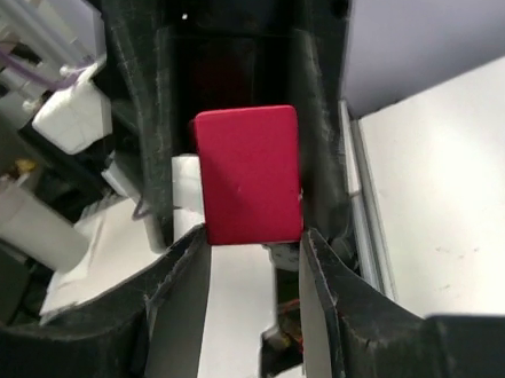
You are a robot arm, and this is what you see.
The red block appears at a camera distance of thirteen centimetres.
